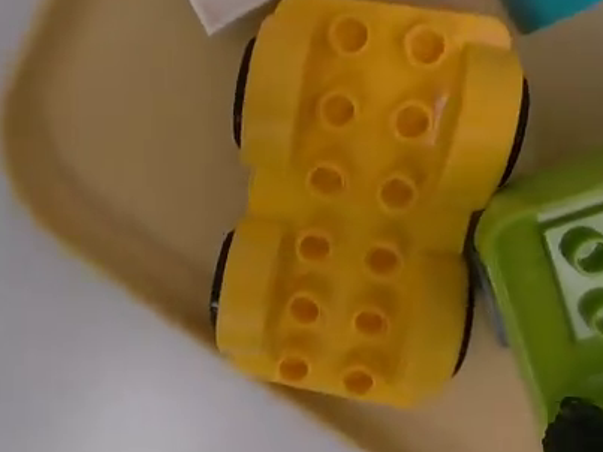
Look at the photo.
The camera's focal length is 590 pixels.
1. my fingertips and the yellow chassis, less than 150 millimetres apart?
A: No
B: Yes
B
